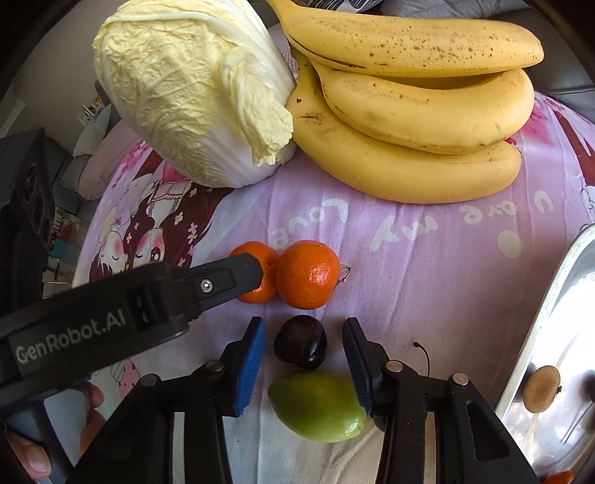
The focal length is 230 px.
Measure how far the dark glossy cherry @ (300,346) and the pale napa cabbage @ (190,89) are from each other. Answer in a sentence. Answer: The straight-line distance between the dark glossy cherry and the pale napa cabbage is 0.135 meters.
From the camera, how far is the dark glossy cherry? Answer in a sentence. Answer: The dark glossy cherry lies at roughly 0.110 meters from the camera.
Before I do anything, I need to know how wide the dark glossy cherry is. Tell me briefly. Answer: In reality, the dark glossy cherry is 0.027 meters wide.
Estimate the real-world distance between the green oval fruit @ (316,406) and the pink cartoon-print bedsheet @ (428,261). Answer in a sentence. Answer: The distance separating the green oval fruit and the pink cartoon-print bedsheet is roughly 0.097 meters.
